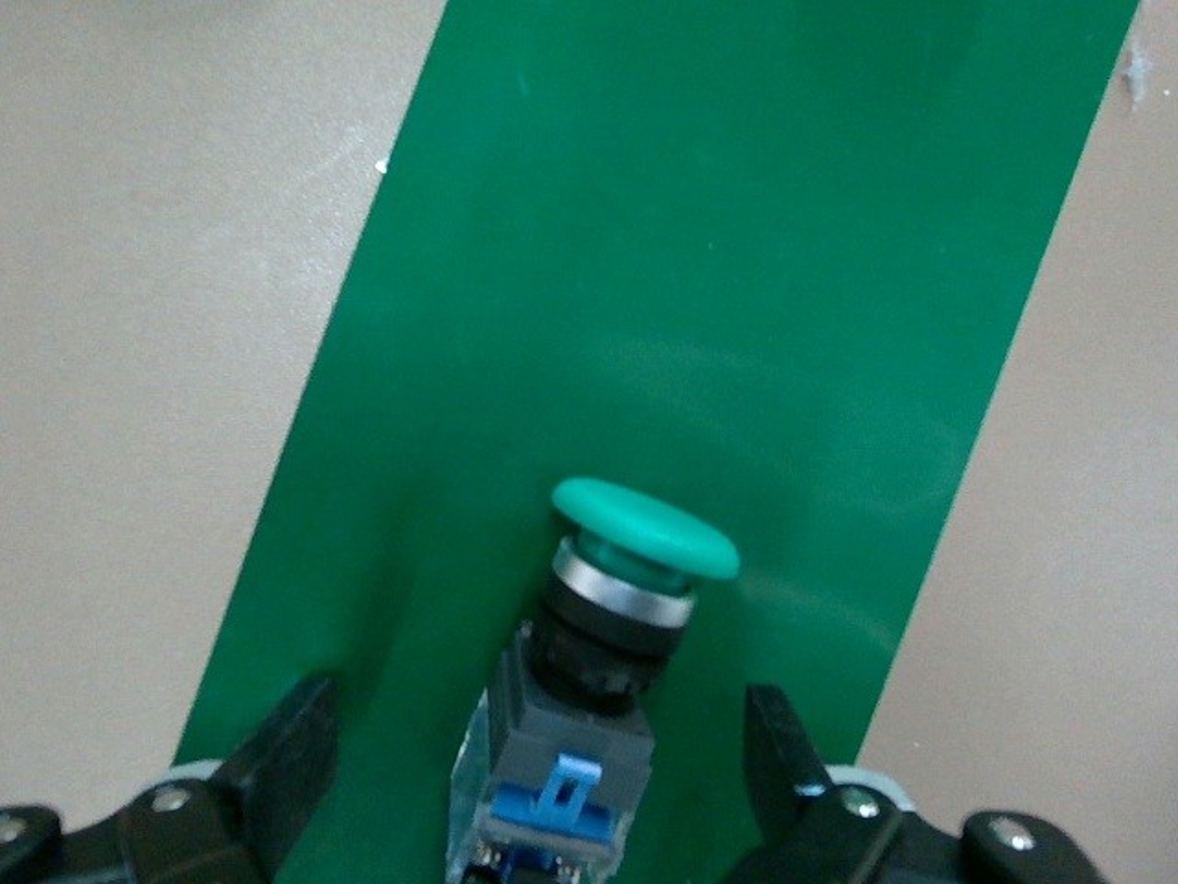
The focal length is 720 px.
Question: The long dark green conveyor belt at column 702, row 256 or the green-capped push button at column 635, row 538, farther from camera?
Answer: The long dark green conveyor belt

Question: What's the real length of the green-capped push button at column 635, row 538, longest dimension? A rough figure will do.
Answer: Approx. 4cm

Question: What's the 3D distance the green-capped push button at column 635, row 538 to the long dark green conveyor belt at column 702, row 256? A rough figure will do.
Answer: Approx. 6cm

